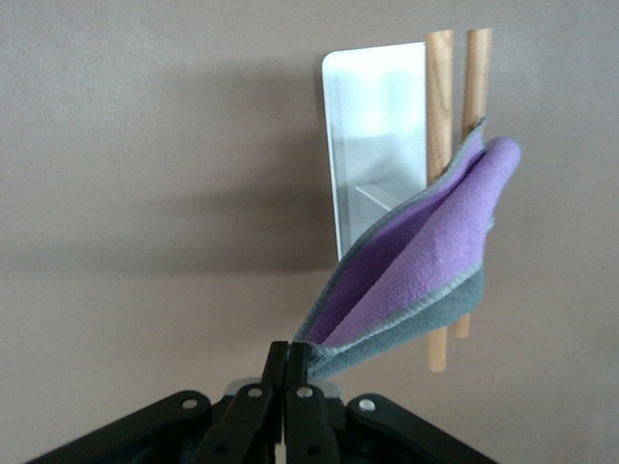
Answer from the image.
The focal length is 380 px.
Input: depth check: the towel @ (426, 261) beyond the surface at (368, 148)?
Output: Nope.
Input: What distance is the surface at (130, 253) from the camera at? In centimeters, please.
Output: 33.7 cm.
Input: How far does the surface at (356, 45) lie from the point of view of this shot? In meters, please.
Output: 0.317 m.
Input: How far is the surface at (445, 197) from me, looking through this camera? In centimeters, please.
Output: 20.6 cm.
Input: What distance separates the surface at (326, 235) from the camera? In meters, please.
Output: 0.377 m.
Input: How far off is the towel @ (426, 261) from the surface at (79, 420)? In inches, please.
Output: 16.2 in.
